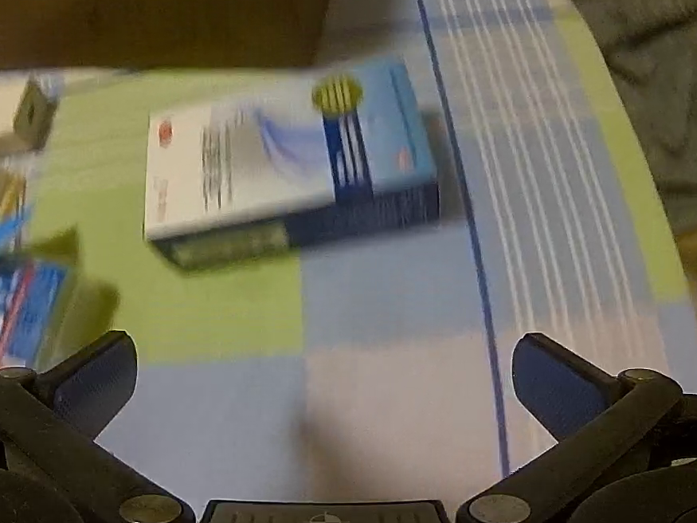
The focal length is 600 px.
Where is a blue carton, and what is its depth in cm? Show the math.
Position in the image: (319, 156)
Opposite edges: (145, 191), (427, 136)
Apparent size = √((427 - 145)² + (191 - 136)²) = 287 px
Physical size ≈ 11.7 cm
Distance from the camera = focal length × physical size / apparent size = 600 × 11.7 / 287 = 24.5 cm
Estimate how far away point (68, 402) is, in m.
0.10
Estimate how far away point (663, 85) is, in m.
0.57
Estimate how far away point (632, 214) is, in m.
0.24
